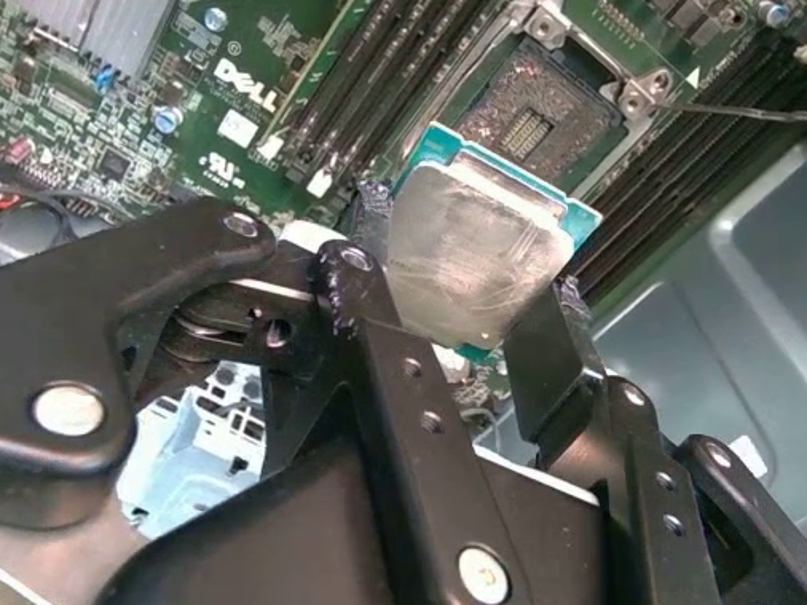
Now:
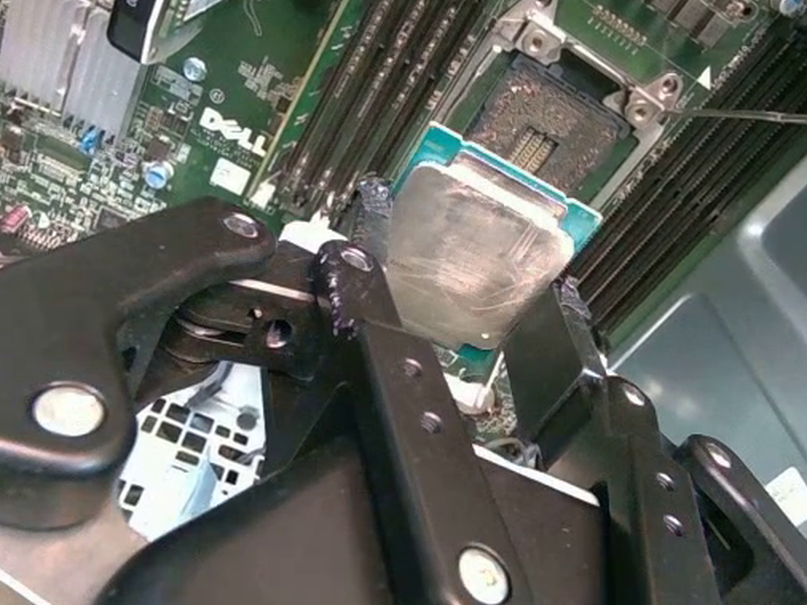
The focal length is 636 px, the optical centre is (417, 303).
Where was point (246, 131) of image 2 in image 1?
[258, 86]
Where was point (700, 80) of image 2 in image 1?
[689, 79]
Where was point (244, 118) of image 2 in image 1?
[258, 73]
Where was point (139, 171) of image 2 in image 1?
[148, 115]
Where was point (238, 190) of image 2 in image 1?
[244, 143]
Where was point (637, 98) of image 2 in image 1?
[630, 89]
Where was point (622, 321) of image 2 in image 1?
[597, 303]
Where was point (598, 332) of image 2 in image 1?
hidden
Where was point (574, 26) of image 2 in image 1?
[580, 16]
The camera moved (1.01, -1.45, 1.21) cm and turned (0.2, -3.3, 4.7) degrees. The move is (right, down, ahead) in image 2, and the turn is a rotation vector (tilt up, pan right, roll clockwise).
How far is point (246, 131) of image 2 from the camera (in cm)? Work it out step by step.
In image 1: (258, 86)
Lens distortion: small
Corrected for the turn = (258, 86) rotated by (-0.2, 3.3, -4.7) degrees = (280, 103)
Parallax in x = 280 − 246 = 34 px
Pixels from centre = 280 − 417 = -137 px
Depth = (focal length × move right − pixels from centre × move ahead) / parallax = (636 × 1.01 − (-137) × 1.21) / 34 = (642.36 − (-165.77)) / 34 = 808.13 / 34 = 23.8 cm
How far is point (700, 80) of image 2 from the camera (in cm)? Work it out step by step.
In image 1: (689, 79)
Lens distortion: small
Corrected for the turn = (689, 79) rotated by (-0.2, 3.3, -4.7) degrees = (713, 52)
Parallax in y = 52 − 80 = -28 px
Pixels from centre = 52 − 303 = -251 px
Depth = (focal length × move down − pixels from centre × move ahead) / parallax = (636 × (-1.45) − (-251) × 1.21) / (-28) = (-922.2 − (-303.71)) / (-28) = -618.49 / (-28) = 22.1 cm
